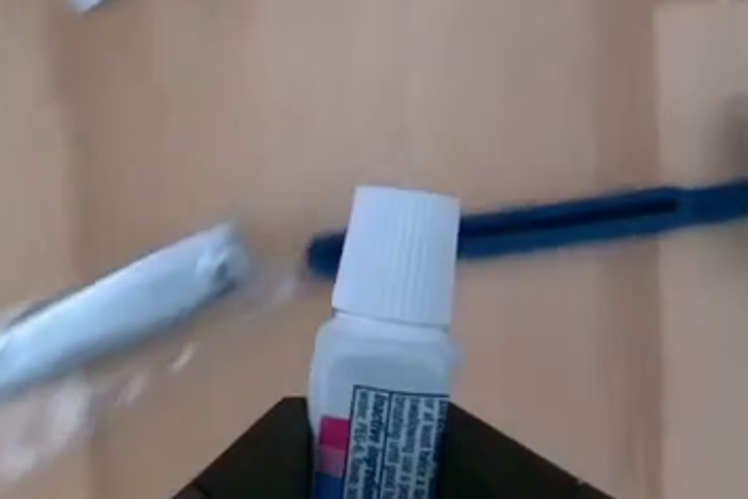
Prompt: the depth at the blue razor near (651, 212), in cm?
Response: 15

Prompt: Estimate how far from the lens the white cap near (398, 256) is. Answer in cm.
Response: 9

